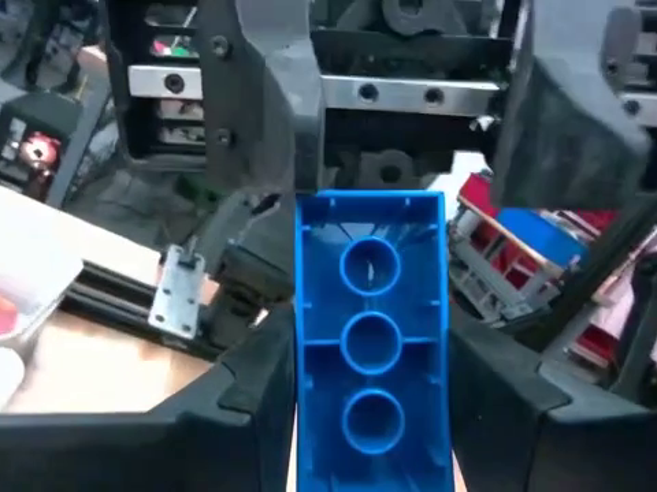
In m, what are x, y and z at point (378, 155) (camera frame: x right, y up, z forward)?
(0.017, 0.032, 0.157)

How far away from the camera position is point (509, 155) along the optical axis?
4.44 inches

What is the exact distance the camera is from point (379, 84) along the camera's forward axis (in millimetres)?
136

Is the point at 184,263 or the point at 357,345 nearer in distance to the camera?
the point at 357,345

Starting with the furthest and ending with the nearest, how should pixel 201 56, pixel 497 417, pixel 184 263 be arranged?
pixel 184 263 > pixel 201 56 > pixel 497 417

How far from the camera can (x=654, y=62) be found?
0.143 m

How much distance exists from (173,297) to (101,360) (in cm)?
11.7

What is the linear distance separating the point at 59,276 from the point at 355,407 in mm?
368

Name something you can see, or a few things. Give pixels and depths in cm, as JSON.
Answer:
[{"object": "blue block", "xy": [371, 343], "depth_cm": 9.3}]

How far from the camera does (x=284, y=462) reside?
7.9cm

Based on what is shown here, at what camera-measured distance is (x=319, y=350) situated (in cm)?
9.3

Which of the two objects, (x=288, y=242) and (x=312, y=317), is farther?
(x=288, y=242)

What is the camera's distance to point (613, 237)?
0.524m

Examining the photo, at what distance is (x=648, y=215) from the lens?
510mm

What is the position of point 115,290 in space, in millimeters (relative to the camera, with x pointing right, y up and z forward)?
(-232, -48, 476)

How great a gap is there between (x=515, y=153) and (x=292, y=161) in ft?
0.199

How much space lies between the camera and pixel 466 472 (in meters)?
0.083

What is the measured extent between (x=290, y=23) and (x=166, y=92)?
5.0 centimetres
